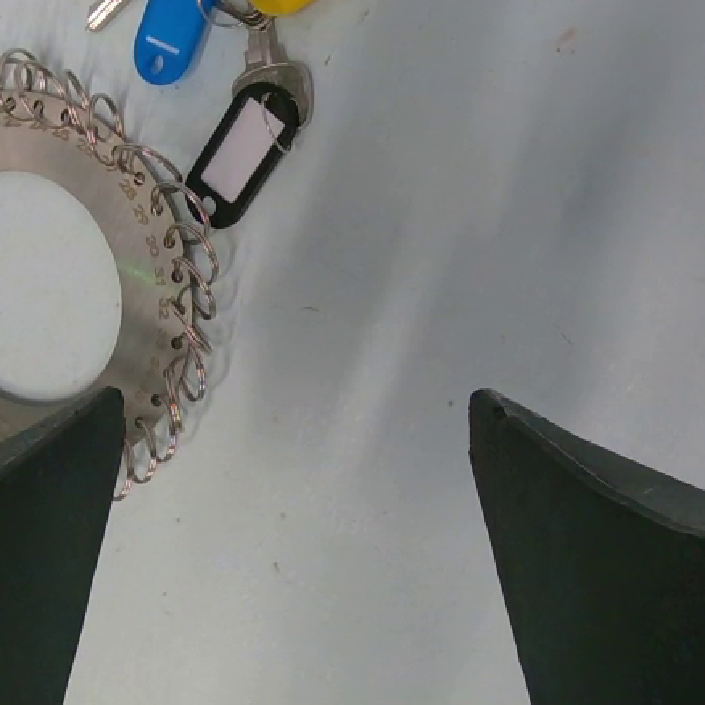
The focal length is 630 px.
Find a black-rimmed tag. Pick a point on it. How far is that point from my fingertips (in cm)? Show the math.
Where the fingertips would meet: at (293, 402), depth ≈ 14.9 cm
Black-rimmed tag: at (256, 129), depth ≈ 19.3 cm
Forward = object depth - fingertip depth = 19.3 - 14.9 = 4.4 cm
Right of the fingertips ≈ -1.2 cm
Down from the fingertips ≈ -7.9 cm
Distance = √(forward² + right² + down²) = √(4.4² + (-1.2)² + (-7.9)²) = 9.1 cm
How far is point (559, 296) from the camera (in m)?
0.177
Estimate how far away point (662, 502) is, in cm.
8.1
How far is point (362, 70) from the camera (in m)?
0.181
